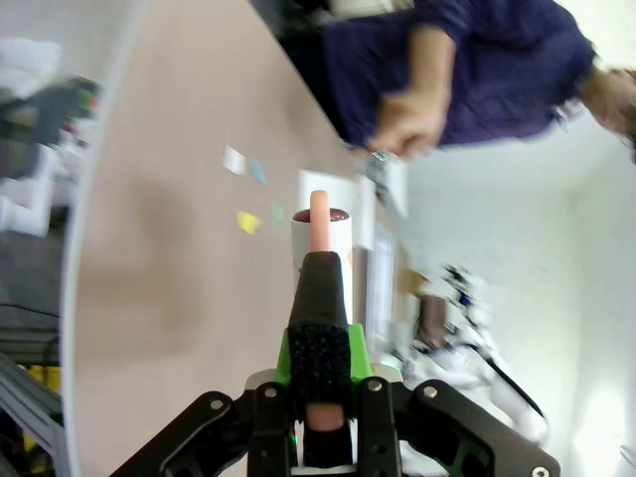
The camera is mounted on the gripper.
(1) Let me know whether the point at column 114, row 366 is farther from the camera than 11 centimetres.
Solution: yes
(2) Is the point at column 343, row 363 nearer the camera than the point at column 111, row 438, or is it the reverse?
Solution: the point at column 343, row 363
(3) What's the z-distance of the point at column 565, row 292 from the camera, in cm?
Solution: 333.3 centimetres
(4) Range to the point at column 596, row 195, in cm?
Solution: 269.2 centimetres
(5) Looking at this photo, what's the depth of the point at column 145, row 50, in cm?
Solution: 22.1 centimetres
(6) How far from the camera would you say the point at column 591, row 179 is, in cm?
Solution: 277.9 centimetres
